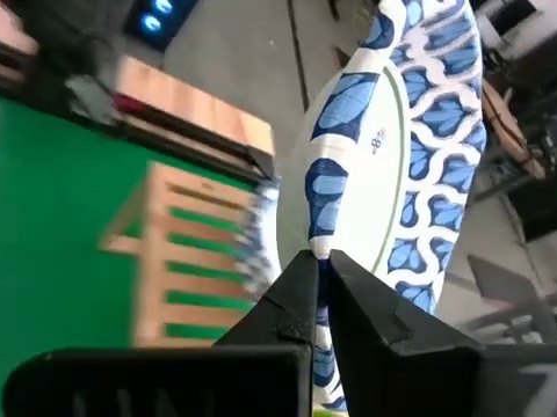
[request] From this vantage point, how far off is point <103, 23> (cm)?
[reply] Point <103, 23> sits about 42.4 centimetres away.
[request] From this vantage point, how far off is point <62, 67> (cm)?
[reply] Point <62, 67> sits about 45.8 centimetres away.
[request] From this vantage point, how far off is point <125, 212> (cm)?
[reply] Point <125, 212> sits about 41.6 centimetres away.
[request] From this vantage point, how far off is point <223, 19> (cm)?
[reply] Point <223, 19> sits about 214.6 centimetres away.
